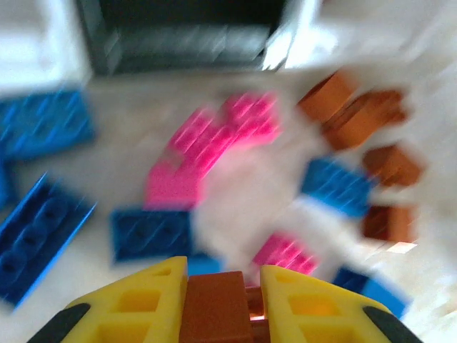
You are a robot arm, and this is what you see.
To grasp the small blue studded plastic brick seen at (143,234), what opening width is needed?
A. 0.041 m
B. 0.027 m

B

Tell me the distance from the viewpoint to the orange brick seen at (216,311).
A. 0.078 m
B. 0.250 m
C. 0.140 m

A

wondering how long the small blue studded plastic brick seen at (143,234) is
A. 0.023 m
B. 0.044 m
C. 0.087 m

B

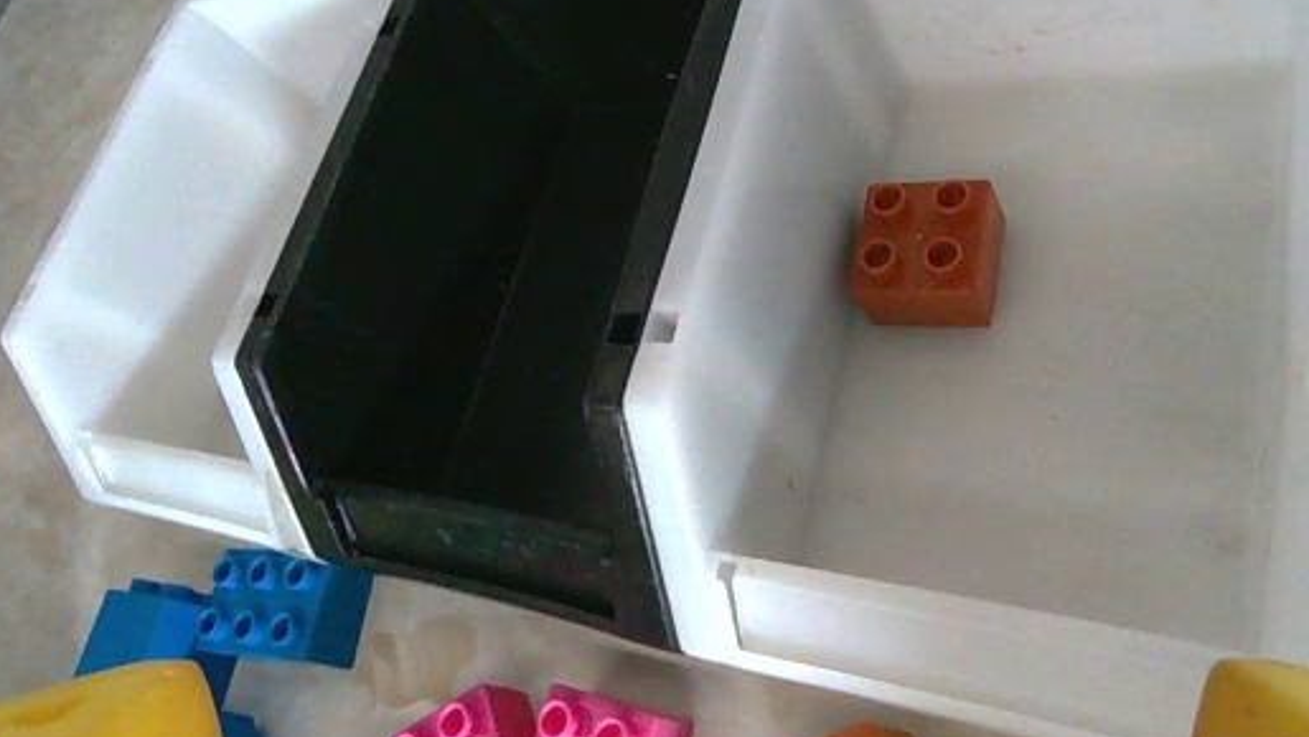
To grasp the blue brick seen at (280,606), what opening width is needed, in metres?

0.029 m.

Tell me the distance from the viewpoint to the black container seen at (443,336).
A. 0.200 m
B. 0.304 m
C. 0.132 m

B

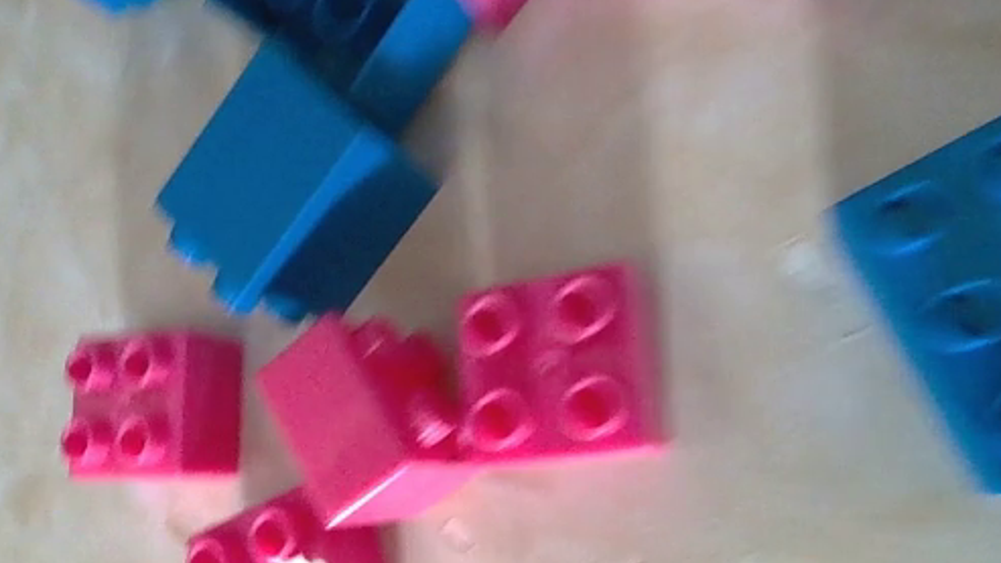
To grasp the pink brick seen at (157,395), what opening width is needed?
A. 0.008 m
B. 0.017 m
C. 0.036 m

C

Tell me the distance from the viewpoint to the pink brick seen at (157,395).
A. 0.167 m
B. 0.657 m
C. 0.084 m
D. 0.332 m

A

